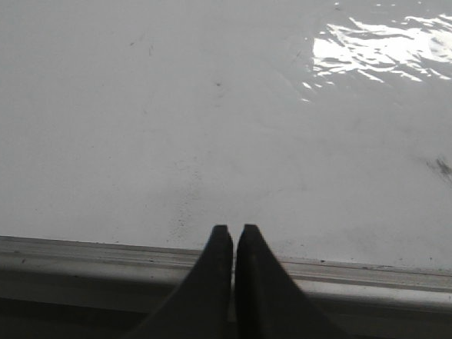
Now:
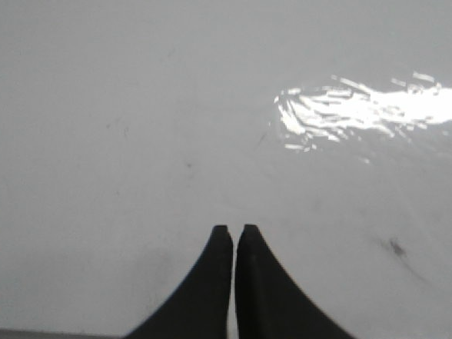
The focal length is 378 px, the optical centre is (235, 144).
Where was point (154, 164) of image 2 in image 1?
[183, 83]
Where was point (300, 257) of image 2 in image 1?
[337, 177]
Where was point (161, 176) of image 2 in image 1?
[190, 95]
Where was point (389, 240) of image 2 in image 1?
[436, 160]
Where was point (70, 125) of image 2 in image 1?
[95, 45]
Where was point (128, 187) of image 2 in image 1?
[157, 106]
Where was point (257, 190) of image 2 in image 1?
[291, 109]
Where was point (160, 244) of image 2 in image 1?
[190, 163]
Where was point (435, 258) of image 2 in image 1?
out of view
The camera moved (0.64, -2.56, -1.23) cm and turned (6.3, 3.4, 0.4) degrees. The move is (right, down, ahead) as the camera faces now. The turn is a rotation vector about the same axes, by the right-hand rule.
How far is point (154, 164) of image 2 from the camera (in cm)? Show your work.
In image 1: (183, 83)
Lens distortion: small
With the camera's turn undone = (183, 83) rotated by (-6.3, -3.4, -0.4) degrees = (160, 125)
Shift in y = 125 - 164 = -39 px
Pixels from centre = 125 - 144 = -19 px
Depth = (focal length × move down - pixels from centre × move ahead) / shift = (378 × (-2.56) - (-19) × (-1.23)) / (-39) = (-967.68 - 23.37) / (-39) = -991.05 / (-39) = 25.4 cm
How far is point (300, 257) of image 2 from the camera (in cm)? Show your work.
In image 1: (337, 177)
Lens distortion: small
With the camera's turn undone = (337, 177) rotated by (-6.3, -3.4, -0.4) degrees = (315, 218)
Shift in y = 218 - 257 = -39 px
Pixels from centre = 218 - 144 = 74 px
Depth = (focal length × move down - pixels from centre × move ahead) / shift = (378 × (-2.56) - 74 × (-1.23)) / (-39) = (-967.68 - (-91.02)) / (-39) = -876.66 / (-39) = 22.5 cm
